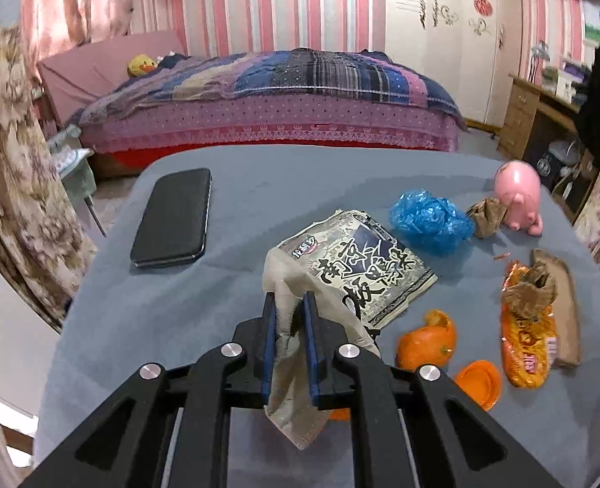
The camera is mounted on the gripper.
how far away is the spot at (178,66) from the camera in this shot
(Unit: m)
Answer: 1.81 m
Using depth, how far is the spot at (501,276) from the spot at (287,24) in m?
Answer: 3.08 m
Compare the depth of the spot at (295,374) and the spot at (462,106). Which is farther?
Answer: the spot at (462,106)
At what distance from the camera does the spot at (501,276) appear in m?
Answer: 0.22 m
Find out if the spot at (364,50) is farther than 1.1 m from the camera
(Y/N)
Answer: Y
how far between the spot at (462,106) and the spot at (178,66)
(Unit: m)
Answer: 2.79 m
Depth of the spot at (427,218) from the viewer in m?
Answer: 0.22 m
